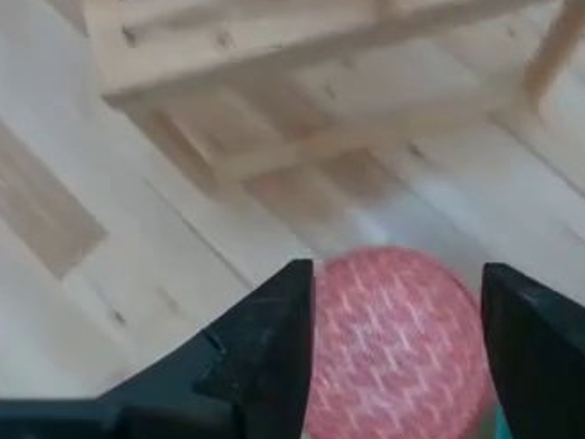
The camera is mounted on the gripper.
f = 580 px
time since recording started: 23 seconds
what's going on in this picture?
a dark two-fingered gripper is positioned around a round object, above a light surface with a blurry frame nearby.

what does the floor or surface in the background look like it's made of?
light wood planks

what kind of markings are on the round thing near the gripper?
small pale dashes on pinkish red

the depth at the spot at pixel (x=395, y=354)?
I'd say 31.7 centimetres.

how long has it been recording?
it's been recording for 23 seconds.

